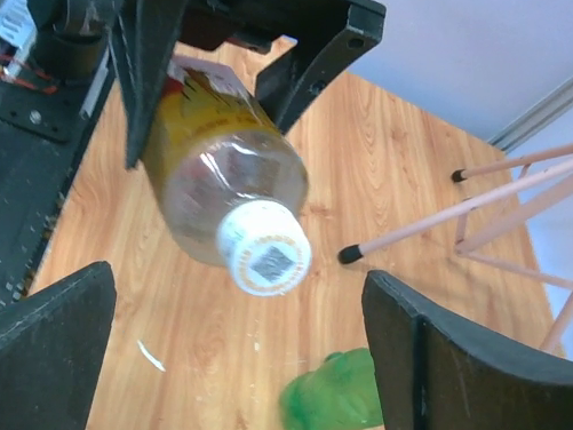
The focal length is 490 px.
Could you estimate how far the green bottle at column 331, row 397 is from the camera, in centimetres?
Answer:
38.3 centimetres
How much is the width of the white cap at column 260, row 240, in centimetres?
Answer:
2.9 centimetres
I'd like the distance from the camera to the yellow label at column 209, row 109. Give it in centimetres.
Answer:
22.1 centimetres
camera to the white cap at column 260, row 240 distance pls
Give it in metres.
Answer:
0.169 metres
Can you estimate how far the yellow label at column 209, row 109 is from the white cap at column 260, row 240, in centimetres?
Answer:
8.0 centimetres
